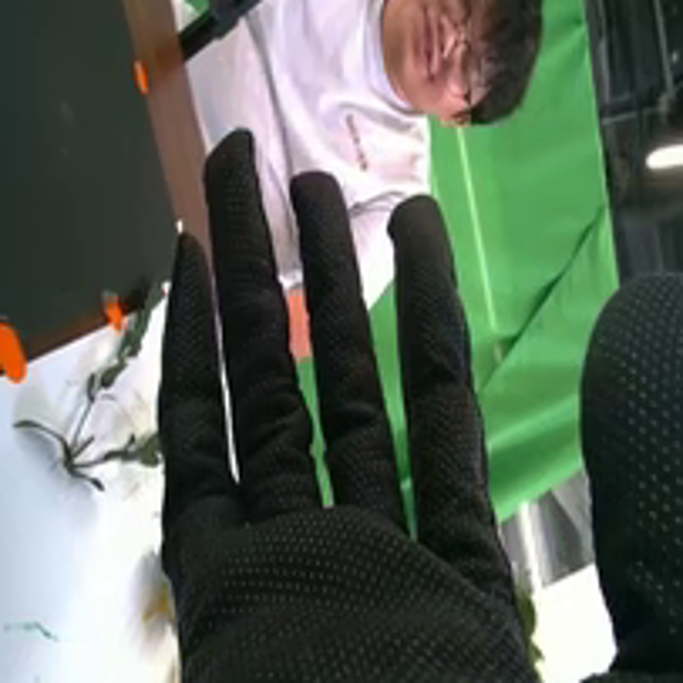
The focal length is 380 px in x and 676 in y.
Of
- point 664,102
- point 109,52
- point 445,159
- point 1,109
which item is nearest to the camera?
point 1,109

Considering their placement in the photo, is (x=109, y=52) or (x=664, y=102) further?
(x=664, y=102)

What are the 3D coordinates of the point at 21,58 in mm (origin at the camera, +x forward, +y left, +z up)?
(229, 198, 99)

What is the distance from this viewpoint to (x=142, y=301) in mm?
308

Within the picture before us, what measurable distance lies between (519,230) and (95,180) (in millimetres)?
1497

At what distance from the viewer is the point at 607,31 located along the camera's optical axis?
2455 mm

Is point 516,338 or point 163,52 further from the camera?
point 516,338

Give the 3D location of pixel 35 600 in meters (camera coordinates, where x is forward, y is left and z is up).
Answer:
(0.179, 0.148, -0.071)

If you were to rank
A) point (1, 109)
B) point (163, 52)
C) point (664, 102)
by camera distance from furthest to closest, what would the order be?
1. point (664, 102)
2. point (163, 52)
3. point (1, 109)

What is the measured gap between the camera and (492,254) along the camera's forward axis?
4.891ft

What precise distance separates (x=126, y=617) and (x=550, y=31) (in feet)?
5.253

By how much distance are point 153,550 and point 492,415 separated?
148.5 centimetres

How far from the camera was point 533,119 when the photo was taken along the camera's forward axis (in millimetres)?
1418

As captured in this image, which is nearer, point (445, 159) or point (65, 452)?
point (65, 452)

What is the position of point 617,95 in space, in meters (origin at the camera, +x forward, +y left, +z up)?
(2.495, -1.798, 0.902)

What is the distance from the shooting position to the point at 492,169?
1.446m

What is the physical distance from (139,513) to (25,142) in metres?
0.148

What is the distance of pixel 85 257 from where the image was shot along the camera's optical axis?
25.2 cm

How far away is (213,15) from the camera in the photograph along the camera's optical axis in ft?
1.603

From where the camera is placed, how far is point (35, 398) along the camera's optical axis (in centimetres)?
19.8

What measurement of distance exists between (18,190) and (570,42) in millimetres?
1629

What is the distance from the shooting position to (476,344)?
5.036ft

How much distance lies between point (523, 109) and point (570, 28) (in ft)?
0.691
